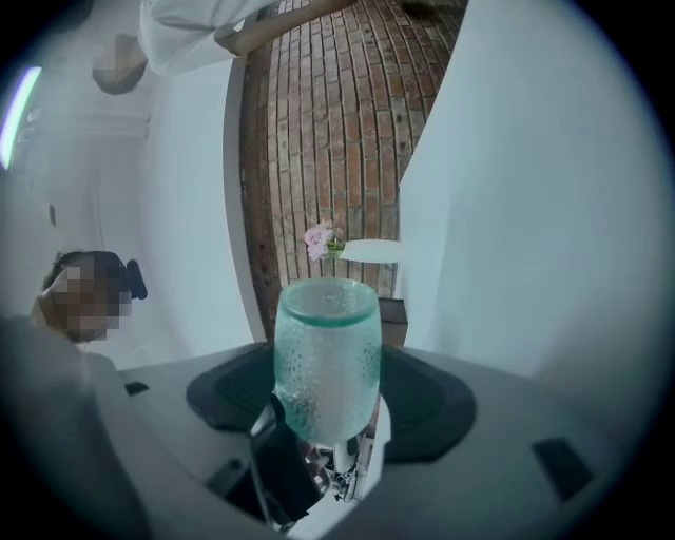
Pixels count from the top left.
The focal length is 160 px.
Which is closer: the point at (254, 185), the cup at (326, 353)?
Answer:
Pretty sure it's the cup at (326, 353).
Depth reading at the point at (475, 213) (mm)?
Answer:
Looks like 75mm.
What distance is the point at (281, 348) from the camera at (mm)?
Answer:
Somewhere near 79mm.
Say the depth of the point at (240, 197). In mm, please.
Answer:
Depth: 629mm.
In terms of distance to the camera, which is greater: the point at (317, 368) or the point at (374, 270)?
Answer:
Farther: the point at (374, 270)
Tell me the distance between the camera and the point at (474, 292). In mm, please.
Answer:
76mm or so.
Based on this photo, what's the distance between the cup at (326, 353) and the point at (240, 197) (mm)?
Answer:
Around 781mm, point to point.
